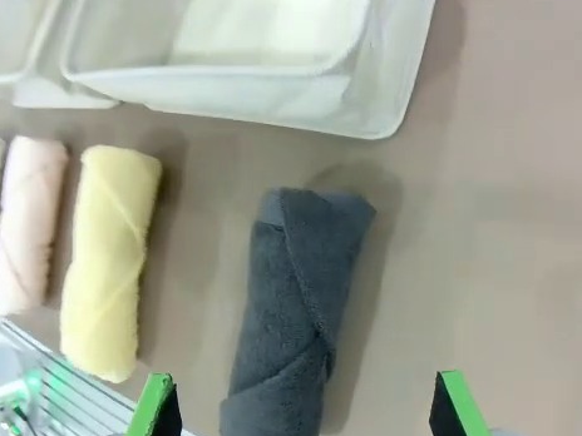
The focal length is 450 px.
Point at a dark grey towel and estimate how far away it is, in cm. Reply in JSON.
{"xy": [306, 232], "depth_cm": 28.1}
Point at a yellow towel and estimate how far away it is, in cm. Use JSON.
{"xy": [119, 179], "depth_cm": 36.9}
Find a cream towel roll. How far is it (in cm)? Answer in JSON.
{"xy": [35, 160], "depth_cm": 43.0}
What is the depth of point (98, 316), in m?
0.383
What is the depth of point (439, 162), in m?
0.320
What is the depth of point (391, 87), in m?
0.308
